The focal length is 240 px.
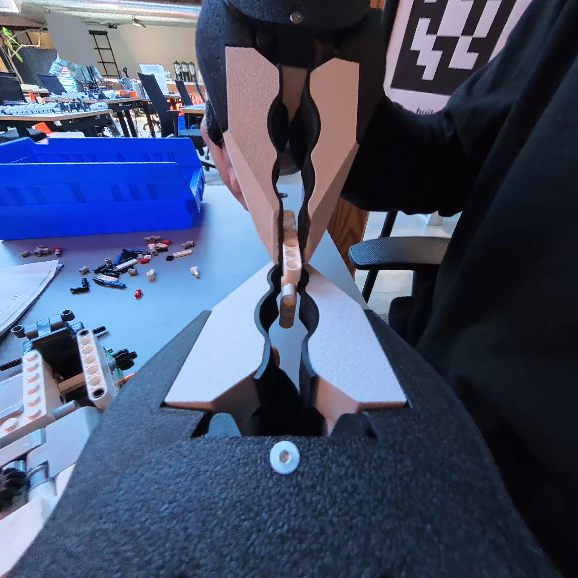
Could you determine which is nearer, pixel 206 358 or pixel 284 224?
pixel 206 358

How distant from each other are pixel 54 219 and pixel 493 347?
1.794ft

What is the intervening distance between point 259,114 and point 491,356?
24.4 centimetres

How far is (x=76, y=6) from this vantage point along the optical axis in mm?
4475

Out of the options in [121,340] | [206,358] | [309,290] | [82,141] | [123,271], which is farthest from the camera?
[82,141]

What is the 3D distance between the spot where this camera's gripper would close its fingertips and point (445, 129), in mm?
236

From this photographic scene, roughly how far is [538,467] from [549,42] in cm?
30.8

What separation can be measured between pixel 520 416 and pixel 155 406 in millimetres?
238

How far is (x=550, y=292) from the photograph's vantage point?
0.167m

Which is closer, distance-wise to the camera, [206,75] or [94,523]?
[94,523]

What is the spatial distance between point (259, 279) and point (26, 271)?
34.9cm

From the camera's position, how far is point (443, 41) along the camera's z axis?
0.415 meters

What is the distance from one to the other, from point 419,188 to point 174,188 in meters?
0.323

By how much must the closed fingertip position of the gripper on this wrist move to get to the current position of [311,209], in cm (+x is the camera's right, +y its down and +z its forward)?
(1.0, -2.2, -4.2)

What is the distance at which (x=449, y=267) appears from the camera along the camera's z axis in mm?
281

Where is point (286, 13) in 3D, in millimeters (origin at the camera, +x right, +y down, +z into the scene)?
(-1, -128, 112)

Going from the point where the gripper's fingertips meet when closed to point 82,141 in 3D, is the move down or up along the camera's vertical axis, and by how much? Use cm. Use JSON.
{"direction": "up", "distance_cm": 25.9}

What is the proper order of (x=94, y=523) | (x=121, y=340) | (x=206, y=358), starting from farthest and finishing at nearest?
(x=121, y=340)
(x=206, y=358)
(x=94, y=523)

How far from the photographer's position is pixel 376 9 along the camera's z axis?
0.398 ft

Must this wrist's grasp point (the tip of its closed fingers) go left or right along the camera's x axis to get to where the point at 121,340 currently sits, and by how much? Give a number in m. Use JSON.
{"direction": "left", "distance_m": 0.154}

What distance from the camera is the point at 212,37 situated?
111 mm

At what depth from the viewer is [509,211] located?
173 mm

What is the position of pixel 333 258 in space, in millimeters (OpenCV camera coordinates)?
(63, -43, 345)

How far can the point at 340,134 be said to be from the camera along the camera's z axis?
0.115 metres

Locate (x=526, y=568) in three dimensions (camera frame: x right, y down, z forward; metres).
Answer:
(0.039, 0.046, 0.040)

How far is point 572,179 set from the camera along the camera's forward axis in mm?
149

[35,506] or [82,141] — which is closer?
[35,506]
